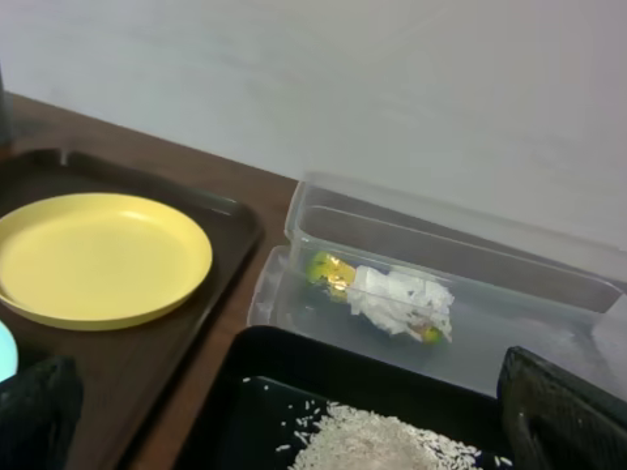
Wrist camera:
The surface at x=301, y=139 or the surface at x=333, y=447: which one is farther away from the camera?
The surface at x=301, y=139.
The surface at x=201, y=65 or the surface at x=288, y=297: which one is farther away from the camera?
The surface at x=201, y=65.
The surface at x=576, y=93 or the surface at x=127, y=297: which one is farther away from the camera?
The surface at x=576, y=93.
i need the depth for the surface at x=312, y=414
Roughly 28.7 cm.
